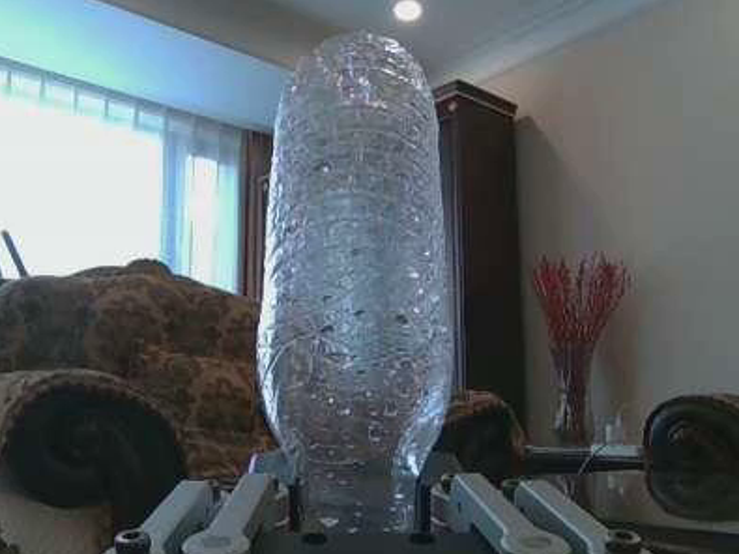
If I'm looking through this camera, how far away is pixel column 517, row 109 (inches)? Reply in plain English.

Looking through the camera, pixel column 517, row 109 is about 141.1 inches away.

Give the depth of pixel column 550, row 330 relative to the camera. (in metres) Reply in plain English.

Pixel column 550, row 330 appears at a camera distance of 3.017 metres.

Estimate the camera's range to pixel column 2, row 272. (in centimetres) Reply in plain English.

The estimated depth of pixel column 2, row 272 from the camera is 282.7 centimetres.

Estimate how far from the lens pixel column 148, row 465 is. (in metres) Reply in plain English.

Pixel column 148, row 465 sits 1.179 metres from the camera.

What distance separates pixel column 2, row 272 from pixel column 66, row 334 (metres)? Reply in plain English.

From pixel column 2, row 272 to pixel column 66, row 334 it is 1.342 metres.

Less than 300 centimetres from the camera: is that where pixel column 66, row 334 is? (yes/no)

yes

